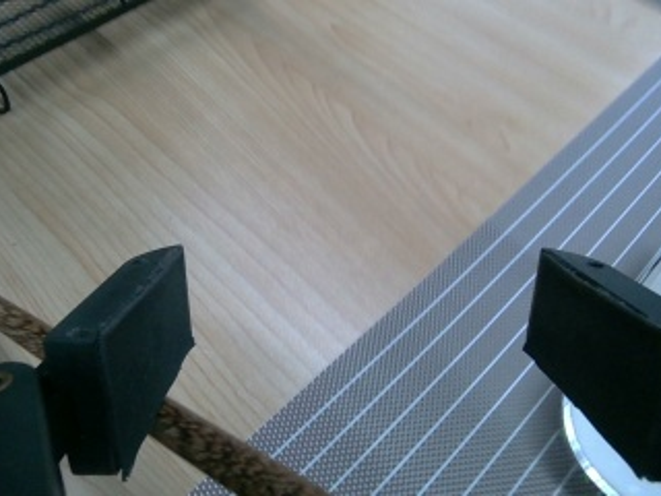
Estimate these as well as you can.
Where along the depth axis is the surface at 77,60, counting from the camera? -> Approximately 29.4 cm.
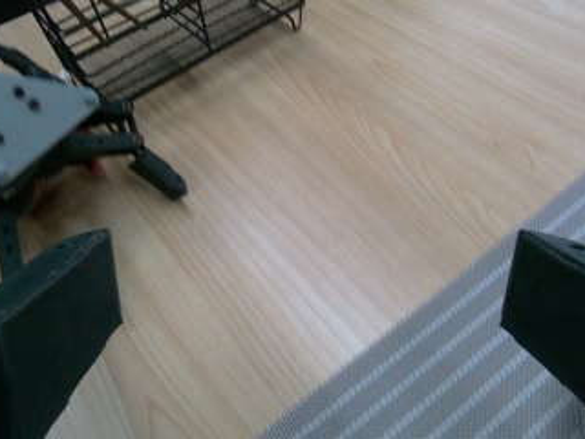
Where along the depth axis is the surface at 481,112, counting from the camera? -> Approximately 30.7 cm.
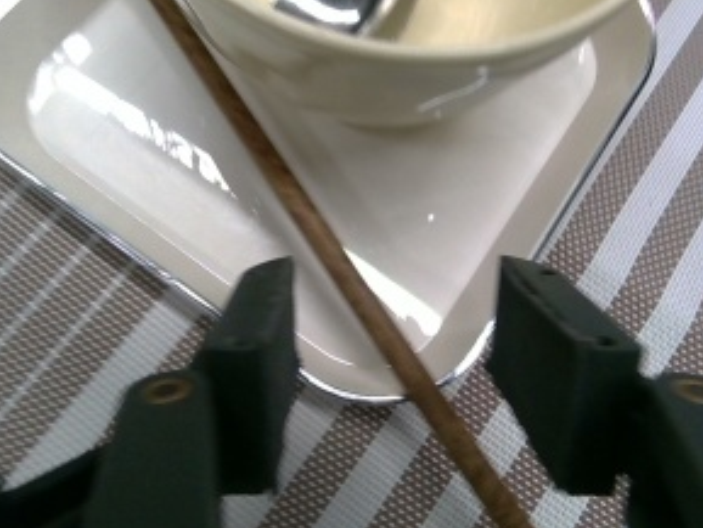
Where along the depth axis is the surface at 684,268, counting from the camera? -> Approximately 15.9 cm.
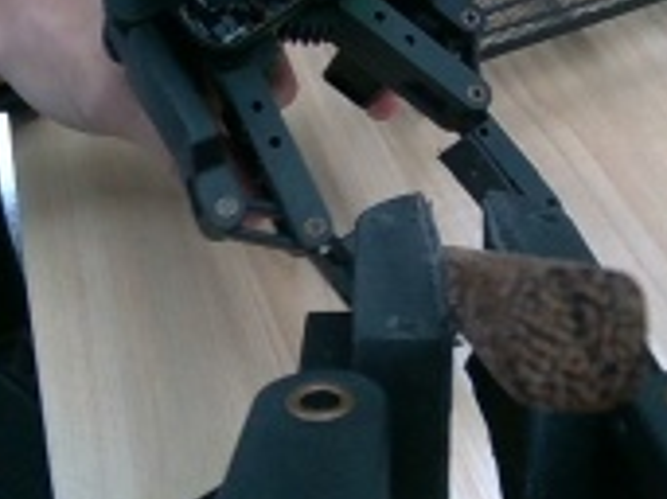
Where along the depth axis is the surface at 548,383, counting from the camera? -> Approximately 7.5 cm.
